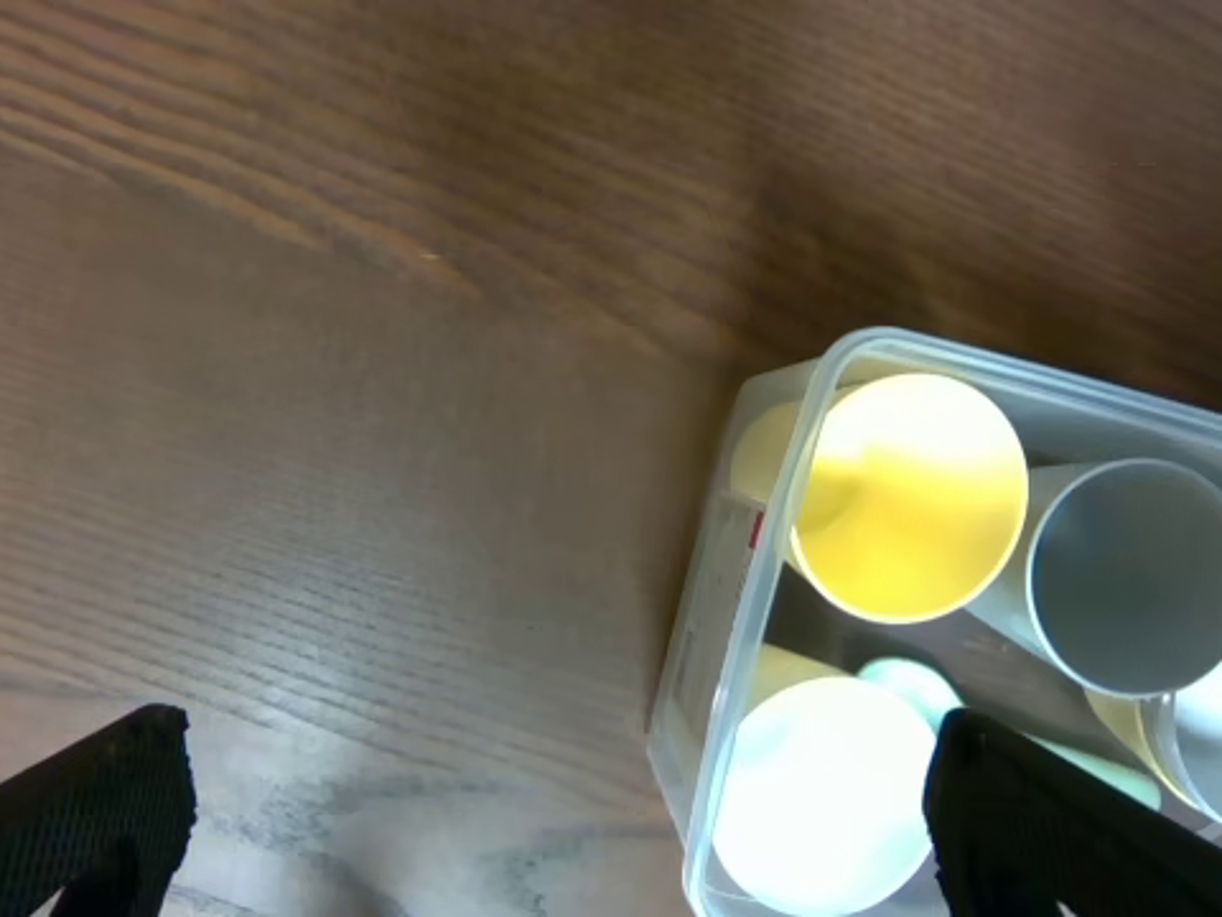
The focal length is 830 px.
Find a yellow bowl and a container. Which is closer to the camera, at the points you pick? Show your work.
Yellow bowl: pixel (907, 531), depth ≈ 28.6 cm
Container: pixel (1088, 421), depth ≈ 25.6 cm
Depths: 25.6 < 28.6
Closer: container
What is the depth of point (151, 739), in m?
0.091
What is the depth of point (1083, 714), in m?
0.360
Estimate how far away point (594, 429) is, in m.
0.325
